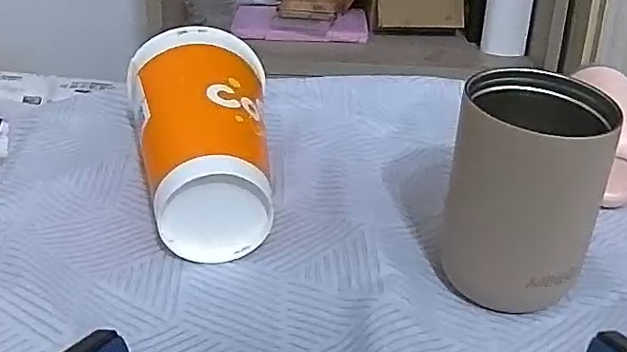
Measured against the orange paper cup @ (195,80), the taupe cup @ (534,148) falls to the right in the image.
The taupe cup @ (534,148) is the target; the vertical direction the orange paper cup @ (195,80) needs to travel in the image is down.
